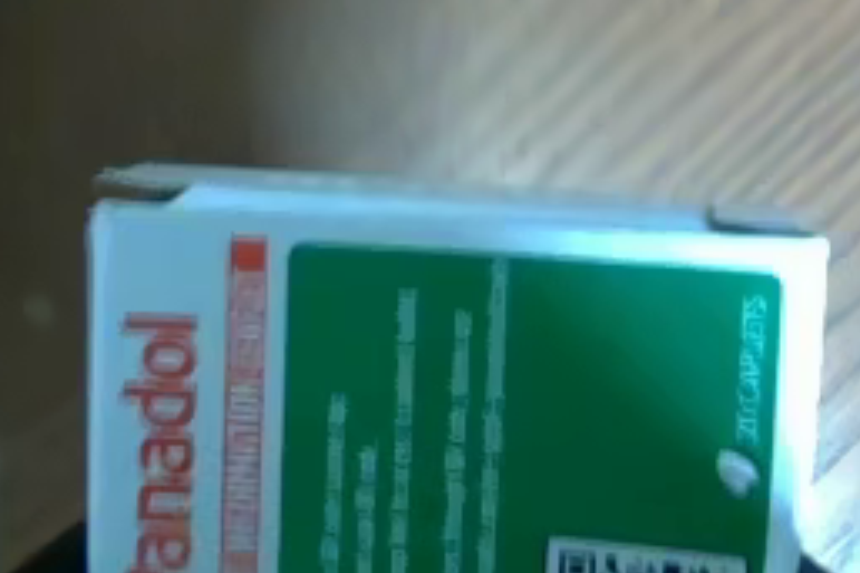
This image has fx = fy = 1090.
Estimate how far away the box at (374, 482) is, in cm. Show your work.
True span ≈ 4.7 cm
Edges: (90, 478), (803, 490)
Span in pixels = √((803 - 90)² + (490 - 478)²) = 713 px
Distance = focal length × true span / span in pixels = 1090 × 4.7 / 713 = 7.2 cm
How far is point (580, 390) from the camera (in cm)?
7.0
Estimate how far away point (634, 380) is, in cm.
7.0
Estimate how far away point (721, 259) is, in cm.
6.9
